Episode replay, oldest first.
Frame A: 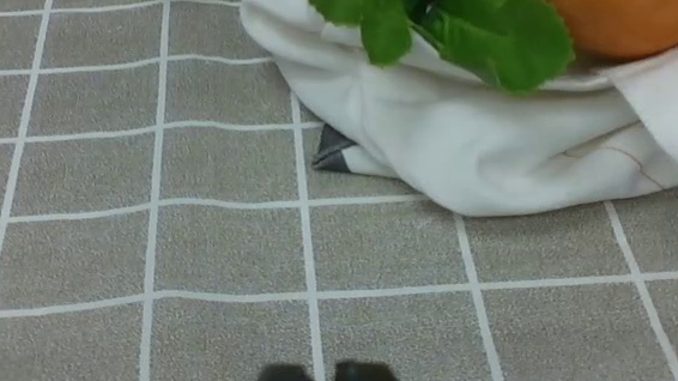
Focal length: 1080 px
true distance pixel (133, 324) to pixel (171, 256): 2.7 cm.
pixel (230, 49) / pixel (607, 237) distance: 15.5 cm.
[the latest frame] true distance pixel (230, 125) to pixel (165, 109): 2.5 cm.
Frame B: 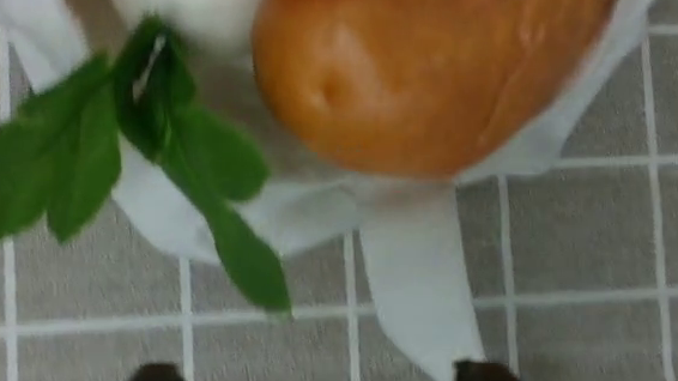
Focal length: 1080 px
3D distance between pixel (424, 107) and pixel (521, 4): 3.0 cm.
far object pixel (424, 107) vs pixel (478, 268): Pixel (478, 268).
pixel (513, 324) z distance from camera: 32.2 cm.
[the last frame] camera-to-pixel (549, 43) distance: 23.3 cm.
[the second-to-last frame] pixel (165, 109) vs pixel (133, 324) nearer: Pixel (133, 324).
